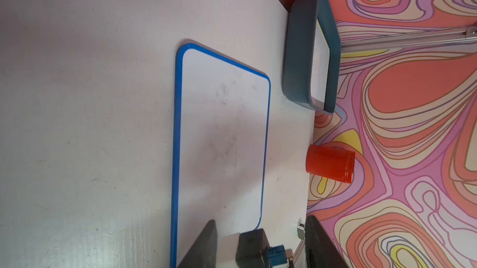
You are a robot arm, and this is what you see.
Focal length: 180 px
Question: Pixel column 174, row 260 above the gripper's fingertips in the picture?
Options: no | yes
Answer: no

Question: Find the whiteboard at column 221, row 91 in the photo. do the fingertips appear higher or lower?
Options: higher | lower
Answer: lower

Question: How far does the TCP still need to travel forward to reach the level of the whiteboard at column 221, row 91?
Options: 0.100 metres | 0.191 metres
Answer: 0.191 metres

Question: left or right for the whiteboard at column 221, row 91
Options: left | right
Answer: left

